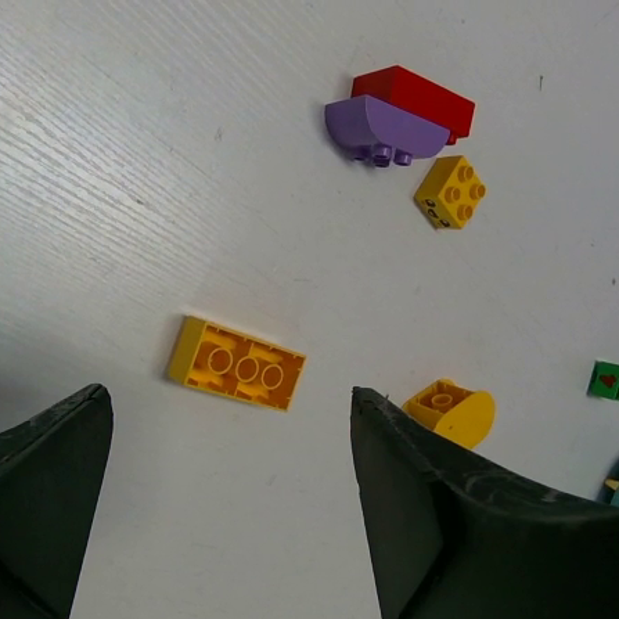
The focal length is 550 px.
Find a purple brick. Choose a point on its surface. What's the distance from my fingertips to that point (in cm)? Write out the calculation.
Where the fingertips would meet: at (229, 398), depth ≈ 14.9 cm
Purple brick: at (385, 130), depth ≈ 27.4 cm
Forward = object depth - fingertip depth = 27.4 - 14.9 = 12.5 cm
Right of the fingertips ≈ 7.5 cm
Down from the fingertips ≈ -12.1 cm
Distance = √(forward² + right² + down²) = √(12.5² + 7.5² + (-12.1)²) = 18.9 cm
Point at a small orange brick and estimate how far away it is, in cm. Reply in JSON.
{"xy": [450, 193], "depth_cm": 31.8}
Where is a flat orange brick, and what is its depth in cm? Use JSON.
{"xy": [238, 366], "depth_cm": 27.8}
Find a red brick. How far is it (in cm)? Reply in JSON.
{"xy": [414, 101], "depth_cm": 27.9}
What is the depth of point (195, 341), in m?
0.254
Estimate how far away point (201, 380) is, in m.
0.268
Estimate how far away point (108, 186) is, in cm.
23.8
